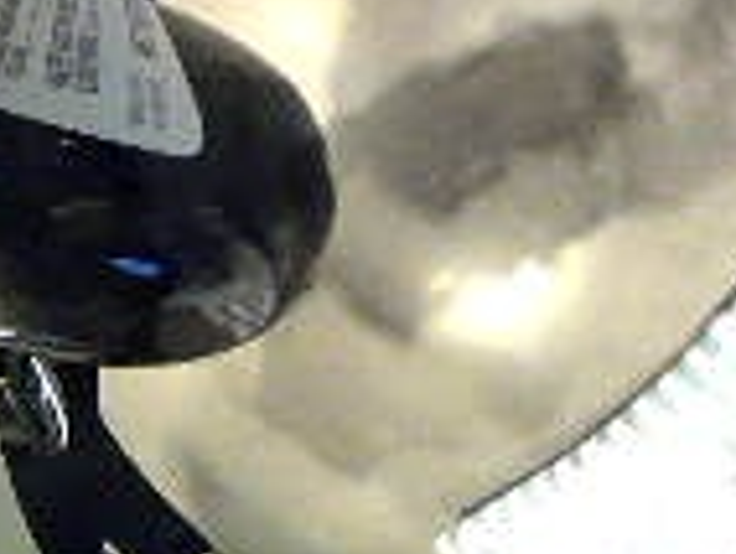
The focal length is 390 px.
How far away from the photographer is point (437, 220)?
0.146 metres

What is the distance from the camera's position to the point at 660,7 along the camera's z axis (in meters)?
0.084

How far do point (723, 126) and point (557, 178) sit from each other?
5.7cm

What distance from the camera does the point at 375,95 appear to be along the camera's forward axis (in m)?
0.146

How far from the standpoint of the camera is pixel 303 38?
15.8cm

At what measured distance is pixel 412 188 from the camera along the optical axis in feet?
0.487

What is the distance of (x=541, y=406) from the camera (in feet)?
0.475

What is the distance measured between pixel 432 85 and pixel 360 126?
1.42 inches

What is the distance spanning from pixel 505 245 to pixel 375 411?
9.4 cm

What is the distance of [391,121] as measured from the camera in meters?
0.145

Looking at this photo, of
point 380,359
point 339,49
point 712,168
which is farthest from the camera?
point 380,359

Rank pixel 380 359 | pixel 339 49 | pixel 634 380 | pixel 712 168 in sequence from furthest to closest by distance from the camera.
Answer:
pixel 380 359 > pixel 339 49 > pixel 634 380 > pixel 712 168

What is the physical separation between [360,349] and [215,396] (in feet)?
0.392

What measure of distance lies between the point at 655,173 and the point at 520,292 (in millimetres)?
60

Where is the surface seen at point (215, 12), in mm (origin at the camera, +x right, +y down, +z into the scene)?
(-97, -144, 187)

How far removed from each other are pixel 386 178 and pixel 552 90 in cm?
7.1

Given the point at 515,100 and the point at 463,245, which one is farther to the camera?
the point at 463,245

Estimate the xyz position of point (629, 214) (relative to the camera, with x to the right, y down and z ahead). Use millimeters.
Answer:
(82, -12, 112)

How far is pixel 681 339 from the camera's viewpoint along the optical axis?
0.374 ft

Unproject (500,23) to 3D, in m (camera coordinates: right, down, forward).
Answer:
(0.048, -0.085, 0.113)

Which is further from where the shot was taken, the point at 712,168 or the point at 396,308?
the point at 396,308

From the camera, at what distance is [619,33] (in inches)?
3.72
